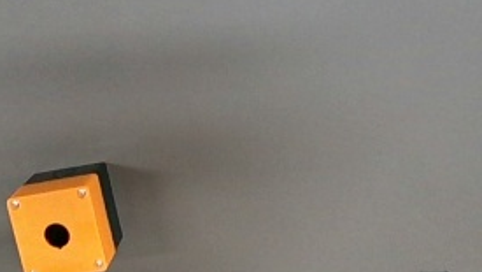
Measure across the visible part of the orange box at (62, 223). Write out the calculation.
Real size ~ 8.6 cm
Edges: (14, 234), (115, 213)
Size in the image = sqrt((115 - 14)**2 + (234 - 213)**2) = 103 px
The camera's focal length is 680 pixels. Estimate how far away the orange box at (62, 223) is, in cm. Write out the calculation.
Depth = focal length * real size / size in the image = 680 * 8.6 / 103 = 56.8 cm
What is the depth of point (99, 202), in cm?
58.9
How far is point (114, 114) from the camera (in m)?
0.620
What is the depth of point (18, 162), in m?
0.629
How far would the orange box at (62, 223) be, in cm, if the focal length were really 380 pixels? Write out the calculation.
Depth = focal length * real size / size in the image = 380 * 8.6 / 103 = 31.7 cm
